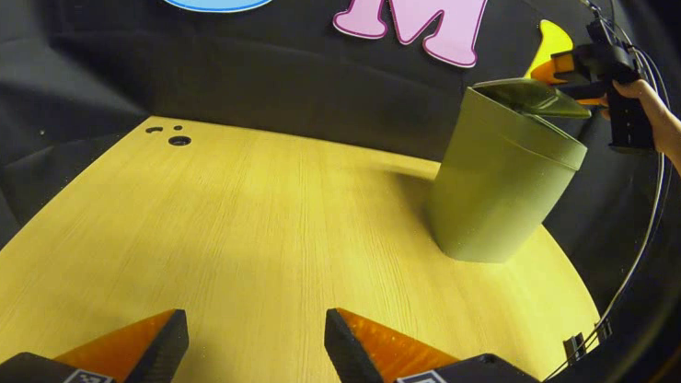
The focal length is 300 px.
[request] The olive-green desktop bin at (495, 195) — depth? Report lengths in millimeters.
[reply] 408 mm
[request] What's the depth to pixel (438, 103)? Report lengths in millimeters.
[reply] 680 mm
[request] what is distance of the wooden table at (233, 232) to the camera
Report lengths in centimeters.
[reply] 40.7 cm
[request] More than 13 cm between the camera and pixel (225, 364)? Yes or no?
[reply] yes
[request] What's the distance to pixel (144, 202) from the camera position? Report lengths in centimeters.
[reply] 39.5 cm
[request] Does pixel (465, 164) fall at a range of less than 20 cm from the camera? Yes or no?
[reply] no
